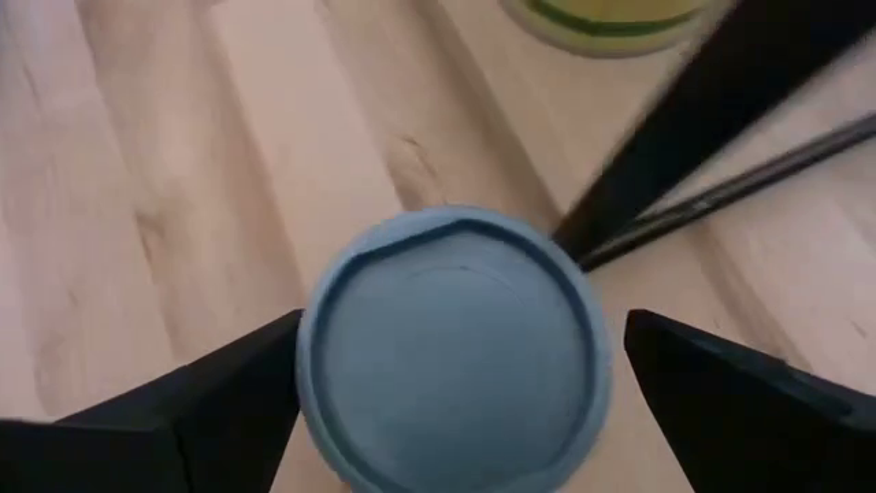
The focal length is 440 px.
(1) Suppose a robot labels objects in order along a horizontal pass, and the small can at 597,28 gets an earlier label than the round silvery-topped can at 455,375. Did it start at the right or left?
Solution: Right
(2) Going straight to the round silvery-topped can at 455,375 from the small can at 597,28, does the wrist move toward the image's left or right side?
Solution: Left
